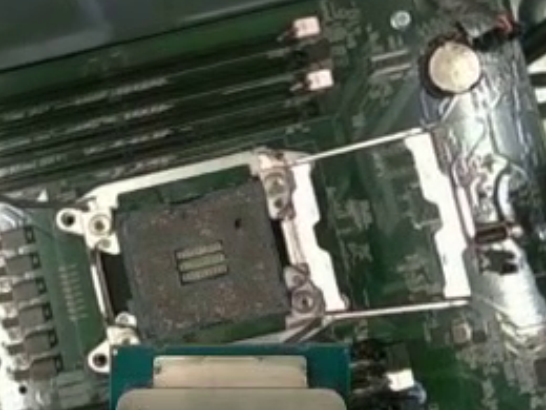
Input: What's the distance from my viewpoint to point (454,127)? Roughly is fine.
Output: Approximately 34 cm.
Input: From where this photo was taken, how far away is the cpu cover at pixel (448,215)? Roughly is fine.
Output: Approximately 34 cm.
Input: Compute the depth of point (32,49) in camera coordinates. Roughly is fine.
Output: Approximately 32 cm.
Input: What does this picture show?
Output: It shows a green computer motherboard with an open processor socket and a processor held near the bottom edge.
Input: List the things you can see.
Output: A motherboard, a processor socket with an open metal frame, a processor, memory slots and a coin battery.
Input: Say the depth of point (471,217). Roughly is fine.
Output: Approximately 34 cm.
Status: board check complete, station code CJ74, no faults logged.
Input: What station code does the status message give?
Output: The station code is CJ74.
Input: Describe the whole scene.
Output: A green motherboard fills the view, with a square grey processor socket near the middle and its metal frame swung open to the right. Long dark memory slots run across the upper left, and a round silver coin battery sits at the upper right. A processor with a metal lid and a blue-green edge is at the bottom of the view.
